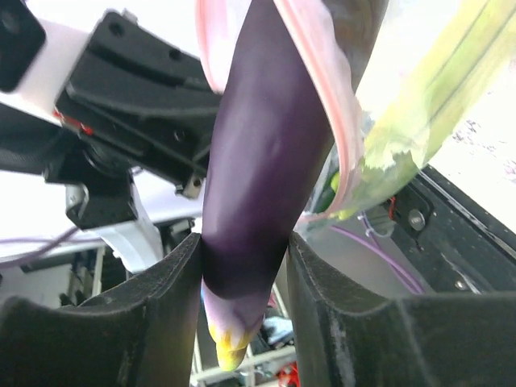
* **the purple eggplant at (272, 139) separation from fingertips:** 0.059 metres.
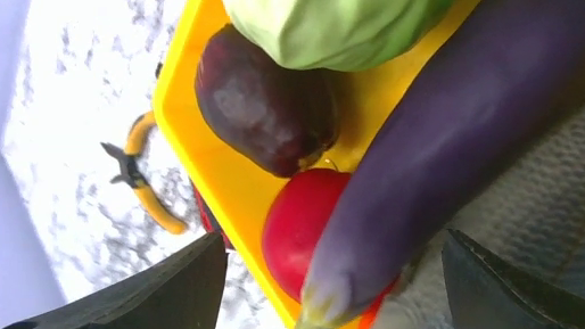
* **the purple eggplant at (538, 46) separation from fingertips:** 0.089 metres.
